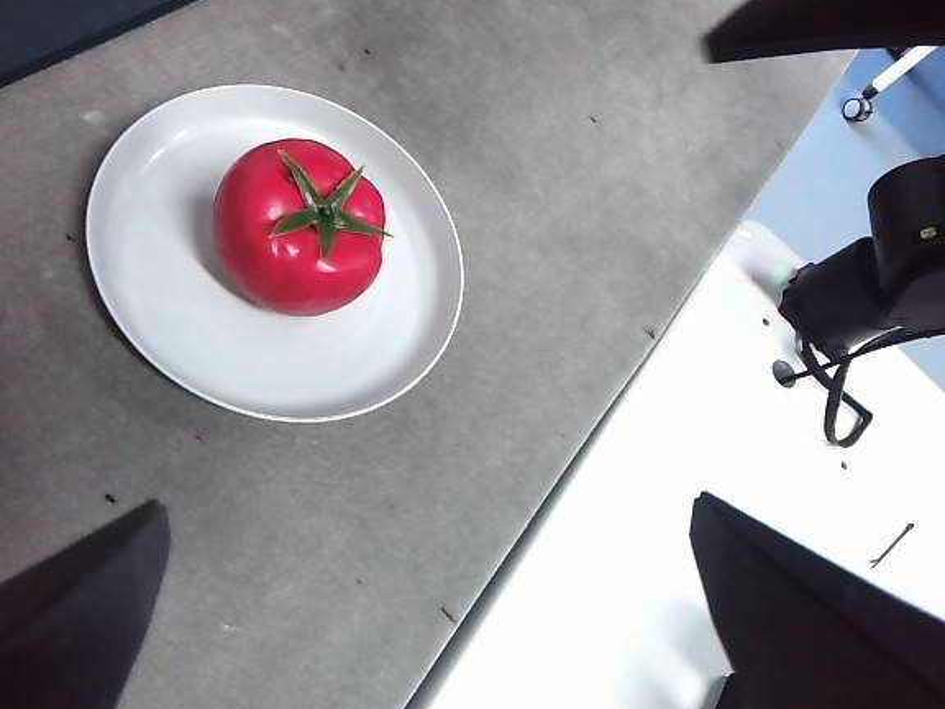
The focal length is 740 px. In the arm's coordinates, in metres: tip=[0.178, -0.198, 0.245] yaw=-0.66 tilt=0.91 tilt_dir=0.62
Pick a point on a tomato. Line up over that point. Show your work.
Tomato: pixel (297, 220)
Going straight down, the gripper lands at: (249, 656)
Offset right in the picture ≈ -0.008 m (measured parallel to the ground, though from here the point appears right of the landing spot)
Offset up in the picture ≈ 0.173 m
Picture right, in the arm's axes = (cos(yaw), sin(yaw)) = (cos(-0.66), sin(-0.66)) = (0.790, -0.613)
Picture up, in the arm's axes = (-sin(yaw), cos(yaw)) = (0.613, 0.790)
Move = offset right * picture right + offset up * picture up = -0.008 * (0.790, -0.613) + 0.173 * (0.613, 0.790) = (0.100, 0.142) m
New position = tip + move = (0.178, -0.198) + (0.100, 0.142) = (0.278, -0.056) m
Length of the move = sqrt(0.100^2 + 0.142^2) = 0.174 m
Lined up before the move (within 0.02 m)? 0.174 >= 0.02, so no
